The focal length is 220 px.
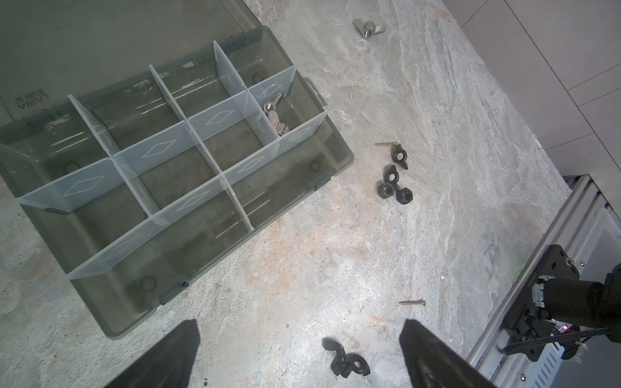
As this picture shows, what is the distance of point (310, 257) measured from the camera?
11.29 inches

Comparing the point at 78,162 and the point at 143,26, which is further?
the point at 143,26

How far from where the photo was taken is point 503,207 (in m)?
0.397

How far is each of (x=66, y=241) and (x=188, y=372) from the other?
212 mm

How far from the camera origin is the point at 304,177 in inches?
11.91

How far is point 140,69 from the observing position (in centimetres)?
27.3

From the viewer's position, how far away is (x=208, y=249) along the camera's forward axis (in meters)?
0.256

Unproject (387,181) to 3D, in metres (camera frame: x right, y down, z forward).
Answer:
(0.136, -0.036, 0.336)

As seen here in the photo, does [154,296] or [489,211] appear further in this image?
[489,211]

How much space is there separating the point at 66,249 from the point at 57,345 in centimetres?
9.3

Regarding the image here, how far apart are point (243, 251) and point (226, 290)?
0.148 ft

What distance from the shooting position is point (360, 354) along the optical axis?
0.281m

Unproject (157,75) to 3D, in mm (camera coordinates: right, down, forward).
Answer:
(-143, -124, 219)

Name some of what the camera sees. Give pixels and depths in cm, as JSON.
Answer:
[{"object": "open organizer case", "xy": [339, 157], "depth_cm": 29.9}, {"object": "black wing nut", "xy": [348, 361], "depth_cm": 26.9}]

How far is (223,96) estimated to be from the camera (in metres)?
0.293

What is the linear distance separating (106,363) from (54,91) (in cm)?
28.3

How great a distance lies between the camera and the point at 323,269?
0.946ft

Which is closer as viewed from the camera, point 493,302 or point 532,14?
point 493,302
